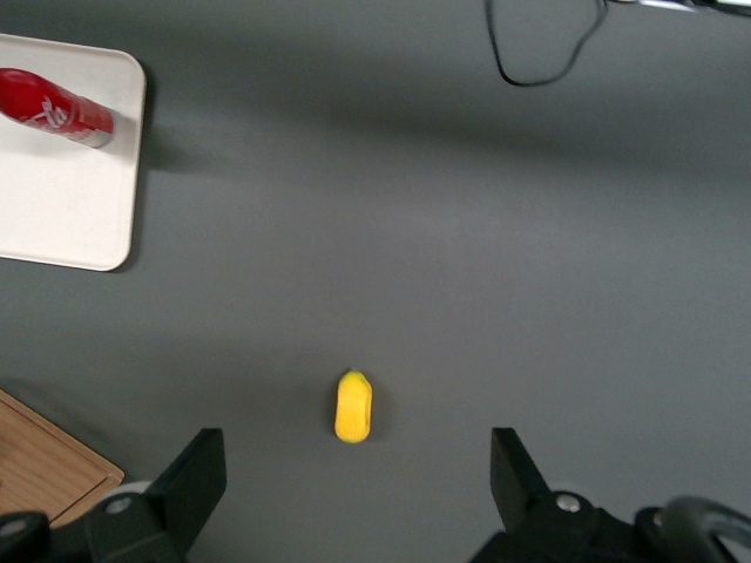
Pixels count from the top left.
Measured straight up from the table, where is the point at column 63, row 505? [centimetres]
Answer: 9.1 cm
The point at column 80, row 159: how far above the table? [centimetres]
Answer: 0.0 cm
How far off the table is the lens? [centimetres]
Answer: 57.0 cm
